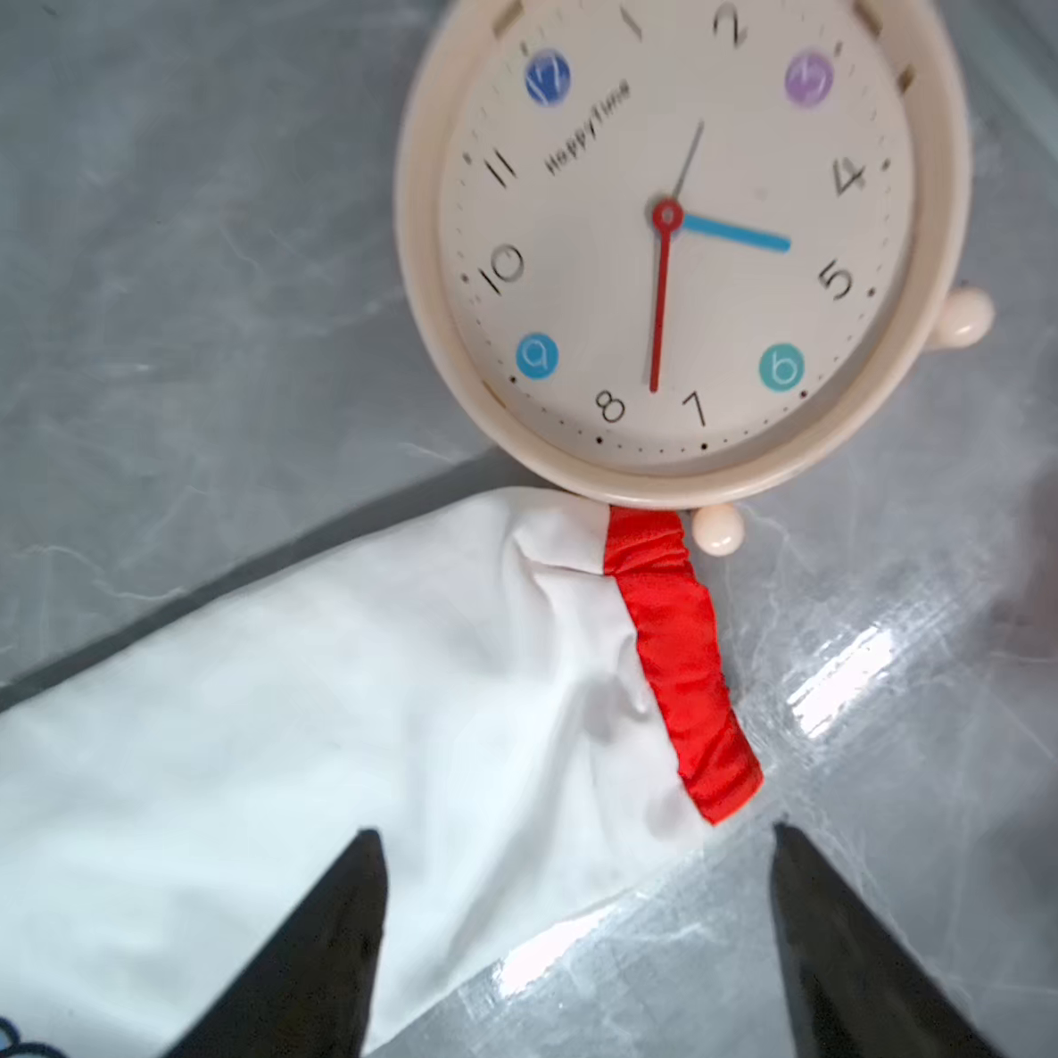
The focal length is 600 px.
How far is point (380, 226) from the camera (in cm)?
17.4
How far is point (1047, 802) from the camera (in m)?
0.175
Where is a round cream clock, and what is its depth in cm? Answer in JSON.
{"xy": [678, 252], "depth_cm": 13.7}
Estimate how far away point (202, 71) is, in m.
0.174
